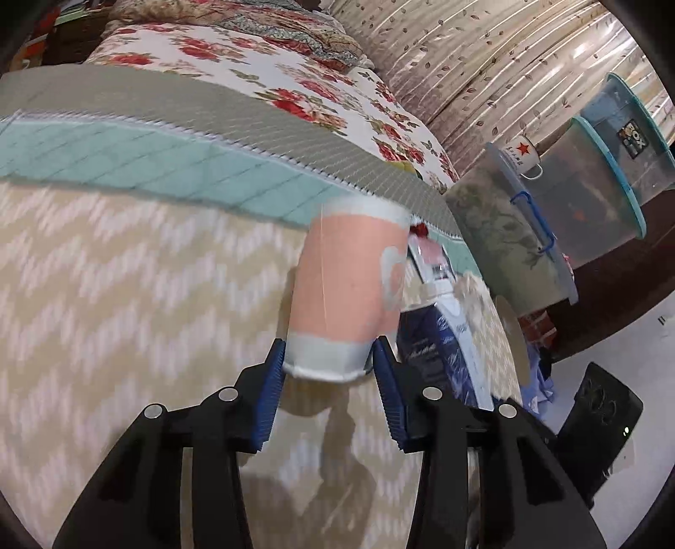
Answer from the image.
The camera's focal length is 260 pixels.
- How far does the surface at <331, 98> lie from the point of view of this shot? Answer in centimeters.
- Around 68.7 cm.
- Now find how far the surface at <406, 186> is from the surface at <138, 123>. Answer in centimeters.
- Around 41.6 cm.
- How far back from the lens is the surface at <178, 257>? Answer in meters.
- Around 0.125 m.
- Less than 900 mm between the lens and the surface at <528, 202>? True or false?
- True.
